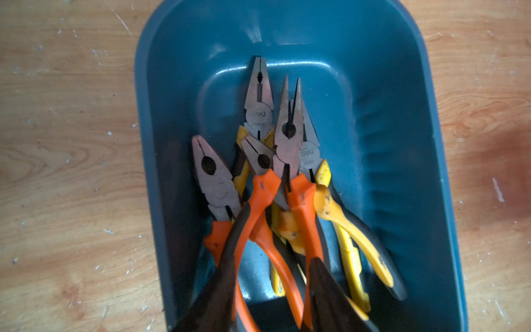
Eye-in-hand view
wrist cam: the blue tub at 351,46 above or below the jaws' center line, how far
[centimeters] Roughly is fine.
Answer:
10 centimeters up
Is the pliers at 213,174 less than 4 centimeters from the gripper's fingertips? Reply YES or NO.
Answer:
NO
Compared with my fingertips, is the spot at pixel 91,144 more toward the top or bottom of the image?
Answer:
top
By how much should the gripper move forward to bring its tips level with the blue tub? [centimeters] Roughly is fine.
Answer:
approximately 10 centimeters
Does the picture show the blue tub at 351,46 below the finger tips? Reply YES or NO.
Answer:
NO
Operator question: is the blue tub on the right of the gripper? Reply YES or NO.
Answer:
YES
